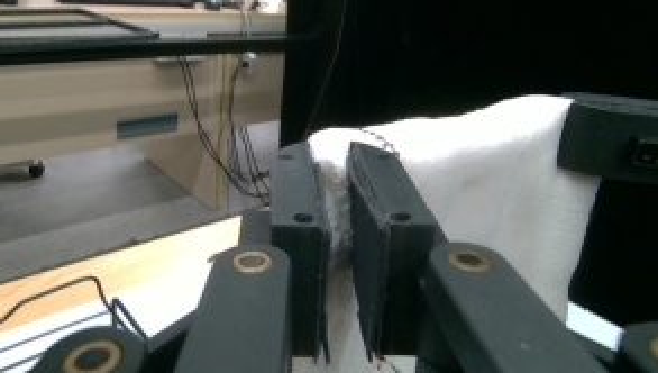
Tell me how far into the scene the spot at (x=153, y=194) sits, measured from the camera. Use millimeters. Return JSON. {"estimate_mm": 1888}
Farther one, the spot at (x=32, y=306) or the spot at (x=158, y=270)? Return JSON. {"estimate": "spot at (x=158, y=270)"}
Camera distance of the spot at (x=126, y=290), in millimeters? Return JSON. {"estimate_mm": 457}
How far off is the spot at (x=517, y=50) from whoever took this picture, in millimeters? Return JSON. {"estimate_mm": 1288}
